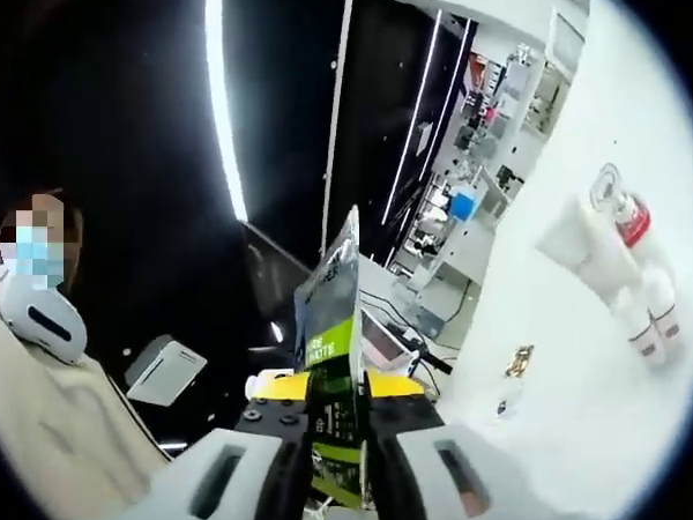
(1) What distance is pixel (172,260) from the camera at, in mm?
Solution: about 1894 millimeters
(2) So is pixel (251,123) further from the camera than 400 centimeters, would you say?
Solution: no
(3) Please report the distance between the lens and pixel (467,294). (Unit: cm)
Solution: about 350.9 centimeters
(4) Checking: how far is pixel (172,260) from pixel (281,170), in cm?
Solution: about 149.5 centimeters
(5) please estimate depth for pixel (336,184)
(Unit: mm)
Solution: about 3608 millimeters
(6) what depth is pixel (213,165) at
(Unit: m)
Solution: about 1.786 meters
